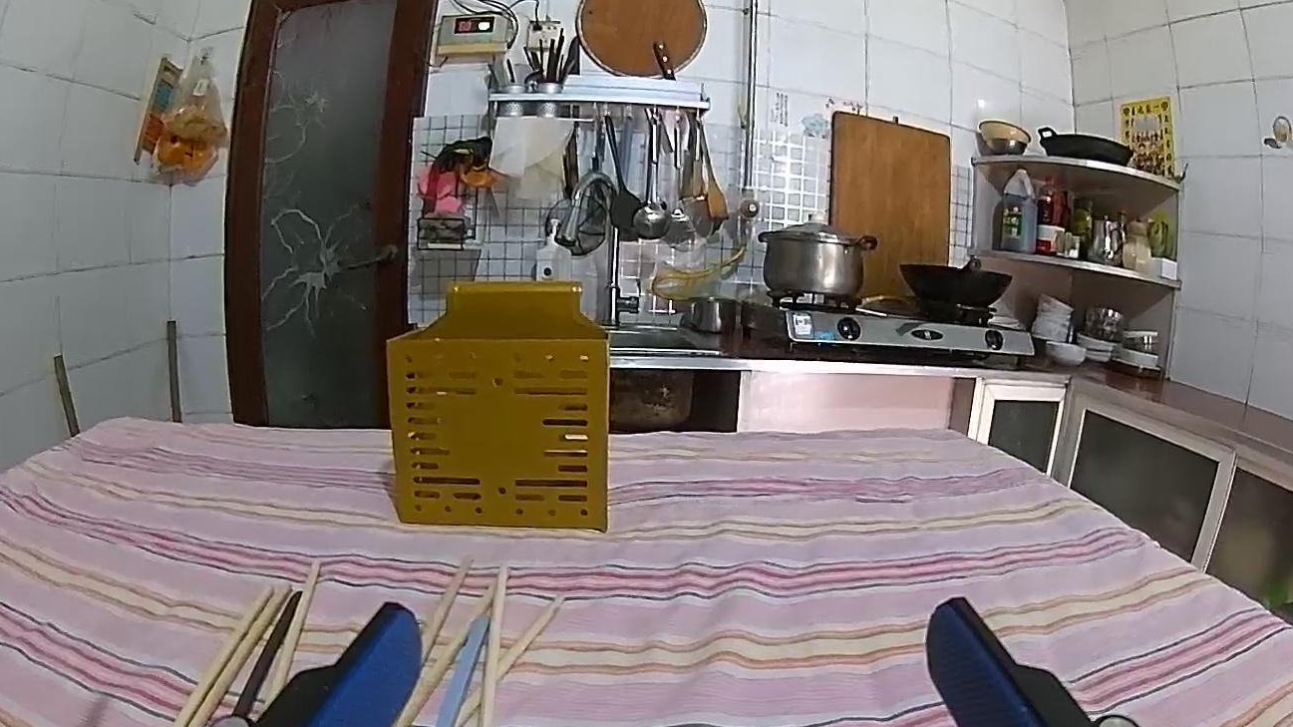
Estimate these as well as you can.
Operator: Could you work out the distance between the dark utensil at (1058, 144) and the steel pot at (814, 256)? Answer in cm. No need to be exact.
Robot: About 103 centimeters apart.
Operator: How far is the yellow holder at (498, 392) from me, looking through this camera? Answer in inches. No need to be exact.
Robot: Around 16 inches.
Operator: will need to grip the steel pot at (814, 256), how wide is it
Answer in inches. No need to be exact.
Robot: Probably around 9 inches.
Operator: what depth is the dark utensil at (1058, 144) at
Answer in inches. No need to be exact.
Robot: Estimated at 60 inches.
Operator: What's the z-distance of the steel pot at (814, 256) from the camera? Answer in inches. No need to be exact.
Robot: The camera is 54 inches from the steel pot at (814, 256).
